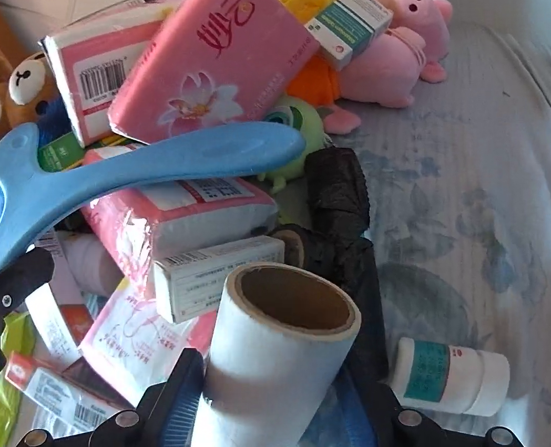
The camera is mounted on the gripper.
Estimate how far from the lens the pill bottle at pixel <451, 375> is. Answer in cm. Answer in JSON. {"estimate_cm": 12.7}
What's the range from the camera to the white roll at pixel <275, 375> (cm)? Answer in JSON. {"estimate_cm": 8.2}
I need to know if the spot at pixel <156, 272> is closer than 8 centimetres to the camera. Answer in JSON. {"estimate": false}
